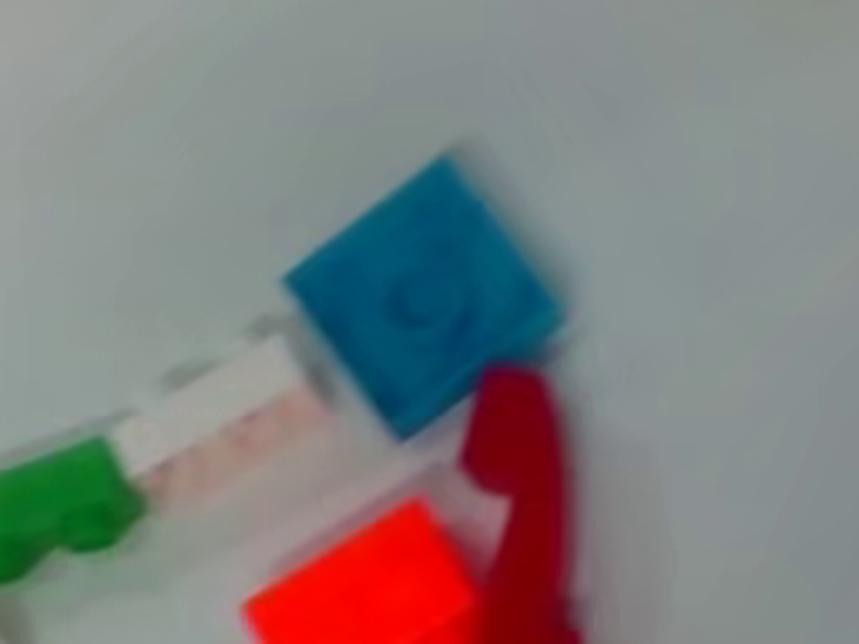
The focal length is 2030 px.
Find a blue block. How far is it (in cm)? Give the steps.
Position in the image: (421, 293)
Edges: (347, 360), (508, 239)
Span in the image = sqrt((508 - 347)**2 + (360 - 239)**2) = 201 px
Physical span ~ 3.0 cm
Distance from the camera = focal length * physical span / span in the image = 2030 * 3.0 / 201 = 30.3 cm
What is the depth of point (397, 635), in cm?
29.4
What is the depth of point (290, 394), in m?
0.312
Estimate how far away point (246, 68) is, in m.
0.339
